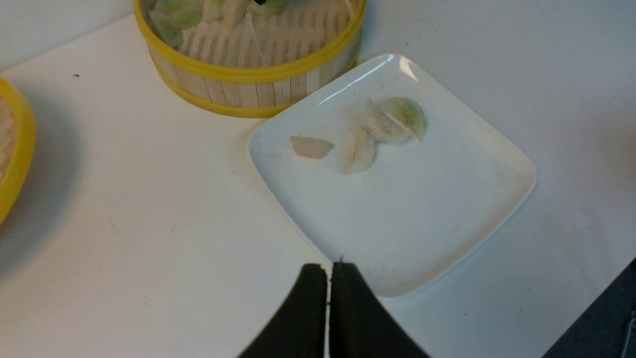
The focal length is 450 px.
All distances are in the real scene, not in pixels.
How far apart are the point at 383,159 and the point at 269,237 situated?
150 mm

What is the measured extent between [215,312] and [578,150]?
16.68 inches

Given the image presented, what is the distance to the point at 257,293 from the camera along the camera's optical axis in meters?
0.41

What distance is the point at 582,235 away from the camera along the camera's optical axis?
0.45 metres

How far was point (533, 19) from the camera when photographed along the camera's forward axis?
0.61 m

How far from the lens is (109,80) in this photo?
534 mm

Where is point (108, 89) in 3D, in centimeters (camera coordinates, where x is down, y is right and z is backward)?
(-11.2, -24.8, -52.8)

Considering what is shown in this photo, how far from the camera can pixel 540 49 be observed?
58.4 cm

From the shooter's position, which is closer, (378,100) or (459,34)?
(378,100)

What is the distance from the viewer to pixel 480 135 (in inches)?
19.84

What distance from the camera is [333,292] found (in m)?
0.10

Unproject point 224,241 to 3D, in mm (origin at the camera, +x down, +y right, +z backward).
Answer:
(56, -93, -436)

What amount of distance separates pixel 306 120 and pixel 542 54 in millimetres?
323

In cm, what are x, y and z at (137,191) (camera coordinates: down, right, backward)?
(0.7, -18.7, -46.1)

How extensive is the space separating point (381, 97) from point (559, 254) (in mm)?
252

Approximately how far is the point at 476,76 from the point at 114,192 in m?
0.44

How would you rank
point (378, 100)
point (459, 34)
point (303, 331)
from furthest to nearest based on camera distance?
point (459, 34) → point (378, 100) → point (303, 331)

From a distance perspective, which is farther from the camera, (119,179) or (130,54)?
(130,54)

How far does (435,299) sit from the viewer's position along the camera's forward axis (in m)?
0.41

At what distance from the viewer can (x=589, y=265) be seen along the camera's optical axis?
0.44 metres

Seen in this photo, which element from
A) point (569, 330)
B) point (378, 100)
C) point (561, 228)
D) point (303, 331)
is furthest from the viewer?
point (378, 100)

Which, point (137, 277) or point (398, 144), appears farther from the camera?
point (398, 144)

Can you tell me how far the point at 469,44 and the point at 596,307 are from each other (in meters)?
0.34
